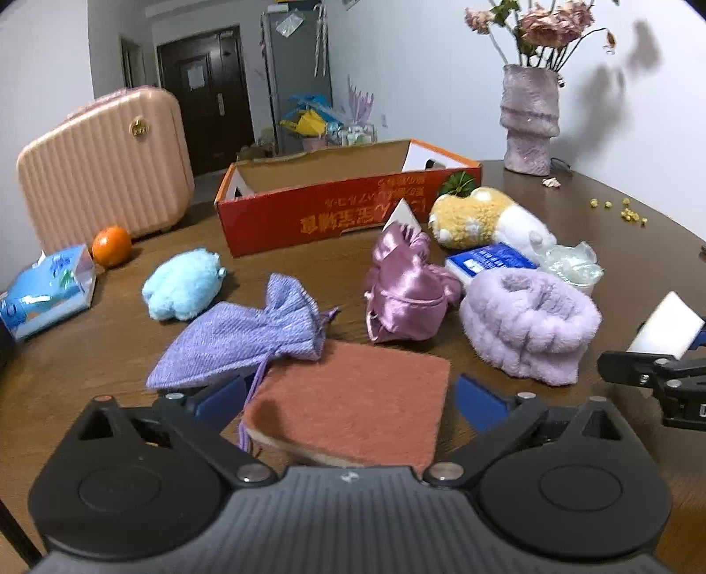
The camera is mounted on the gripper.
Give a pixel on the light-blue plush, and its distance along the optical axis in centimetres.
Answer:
<181, 287>, 26.8 cm
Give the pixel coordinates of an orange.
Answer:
<110, 245>
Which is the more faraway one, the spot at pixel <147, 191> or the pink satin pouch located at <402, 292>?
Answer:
spot at pixel <147, 191>
